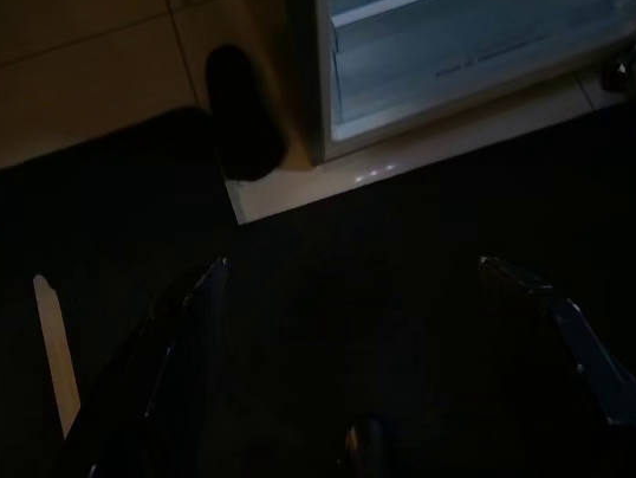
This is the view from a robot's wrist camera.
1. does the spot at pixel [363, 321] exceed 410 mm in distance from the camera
Yes
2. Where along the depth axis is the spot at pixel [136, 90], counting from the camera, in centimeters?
About 72.8 cm
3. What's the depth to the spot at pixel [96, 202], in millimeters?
About 697 mm
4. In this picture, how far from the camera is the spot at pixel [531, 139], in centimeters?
About 67.6 cm
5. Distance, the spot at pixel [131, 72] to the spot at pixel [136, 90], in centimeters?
About 3.2 cm
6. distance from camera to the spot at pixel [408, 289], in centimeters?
About 65.0 cm
